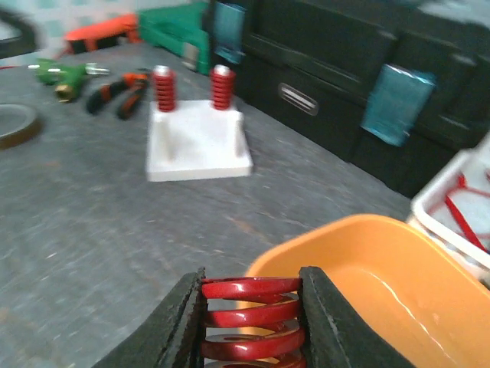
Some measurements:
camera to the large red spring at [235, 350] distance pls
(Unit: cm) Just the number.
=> 7.5
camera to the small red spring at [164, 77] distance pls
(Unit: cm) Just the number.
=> 38.8
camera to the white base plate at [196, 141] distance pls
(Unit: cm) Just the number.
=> 37.7
